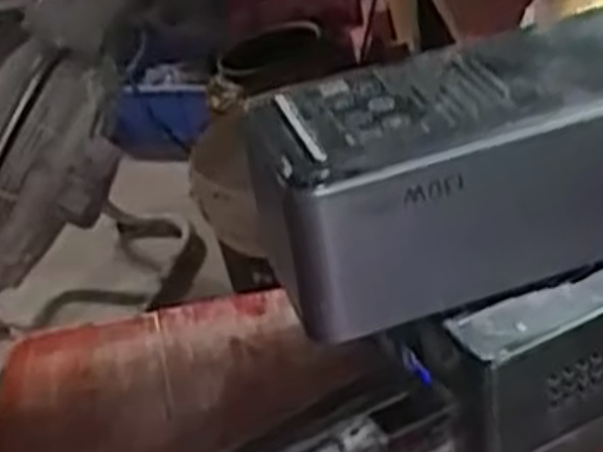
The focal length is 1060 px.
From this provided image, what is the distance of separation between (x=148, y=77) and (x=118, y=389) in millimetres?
1919

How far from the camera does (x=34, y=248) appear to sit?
167.3cm

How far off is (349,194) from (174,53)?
2059 mm

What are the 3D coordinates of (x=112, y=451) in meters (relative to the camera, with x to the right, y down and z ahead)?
(-0.056, 0.067, 0.321)

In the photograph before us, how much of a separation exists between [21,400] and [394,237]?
15.4 centimetres

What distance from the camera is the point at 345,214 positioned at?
24.2 centimetres

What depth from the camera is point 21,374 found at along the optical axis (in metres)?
0.353

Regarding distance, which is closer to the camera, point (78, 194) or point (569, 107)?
point (569, 107)

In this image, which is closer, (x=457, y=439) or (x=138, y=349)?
(x=457, y=439)

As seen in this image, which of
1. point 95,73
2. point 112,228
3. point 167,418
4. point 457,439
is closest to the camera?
point 457,439

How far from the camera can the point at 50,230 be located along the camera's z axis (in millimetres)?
1622

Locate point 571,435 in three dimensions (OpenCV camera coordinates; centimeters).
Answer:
(7.2, 5.6, 28.1)

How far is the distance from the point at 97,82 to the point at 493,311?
1.378 meters

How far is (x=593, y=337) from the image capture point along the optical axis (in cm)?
26.4

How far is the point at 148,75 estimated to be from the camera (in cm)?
219.6

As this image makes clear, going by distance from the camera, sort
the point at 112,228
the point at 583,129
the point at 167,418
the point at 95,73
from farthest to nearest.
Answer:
the point at 112,228
the point at 95,73
the point at 167,418
the point at 583,129

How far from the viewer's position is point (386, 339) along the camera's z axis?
30.2 cm

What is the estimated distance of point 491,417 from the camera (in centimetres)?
26.3

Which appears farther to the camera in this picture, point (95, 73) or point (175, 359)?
point (95, 73)

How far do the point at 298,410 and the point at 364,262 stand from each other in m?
0.072

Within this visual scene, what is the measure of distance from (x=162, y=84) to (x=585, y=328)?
210.1cm

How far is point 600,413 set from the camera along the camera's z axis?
0.926ft

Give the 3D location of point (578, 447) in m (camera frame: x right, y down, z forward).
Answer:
(0.075, 0.060, 0.285)
